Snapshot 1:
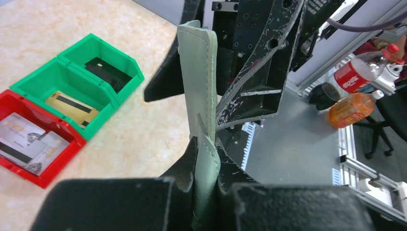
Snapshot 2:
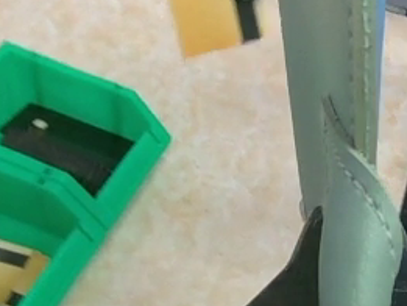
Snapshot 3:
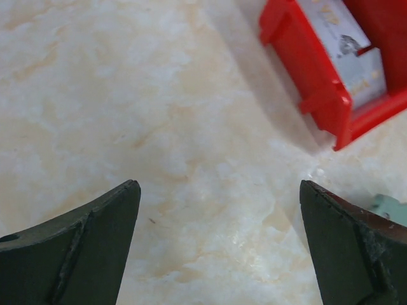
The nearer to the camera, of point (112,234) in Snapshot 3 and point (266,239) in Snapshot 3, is point (112,234) in Snapshot 3.
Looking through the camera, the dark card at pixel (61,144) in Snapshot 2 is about 71.0 cm away.
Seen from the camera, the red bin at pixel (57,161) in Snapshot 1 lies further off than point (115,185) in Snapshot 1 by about 38.9 cm.
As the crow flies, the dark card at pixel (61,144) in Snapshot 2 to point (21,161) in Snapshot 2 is 9.0 cm.
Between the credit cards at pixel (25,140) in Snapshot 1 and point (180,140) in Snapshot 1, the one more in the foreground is the credit cards at pixel (25,140) in Snapshot 1.
